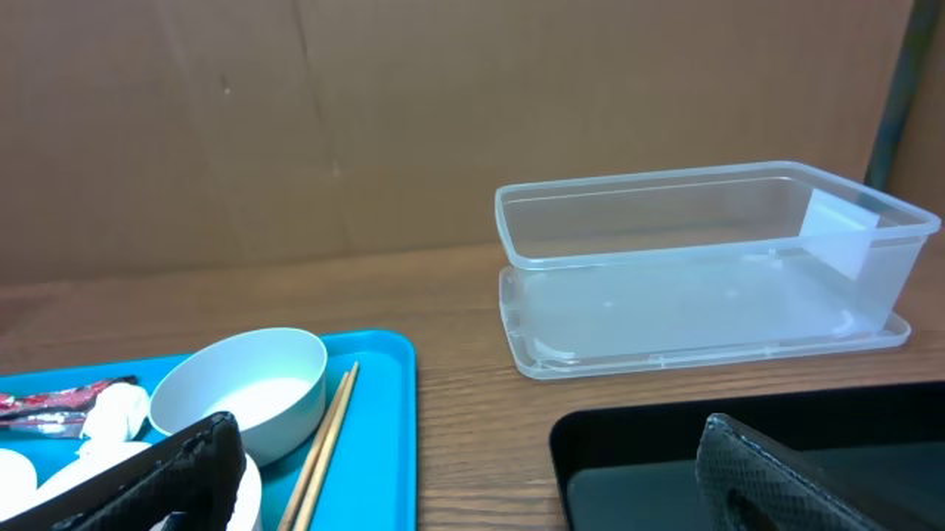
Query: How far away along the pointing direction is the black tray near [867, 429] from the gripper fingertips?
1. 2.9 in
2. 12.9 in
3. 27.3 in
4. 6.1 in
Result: 4. 6.1 in
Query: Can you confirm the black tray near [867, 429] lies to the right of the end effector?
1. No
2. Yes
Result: 2. Yes
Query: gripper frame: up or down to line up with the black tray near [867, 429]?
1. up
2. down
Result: 2. down
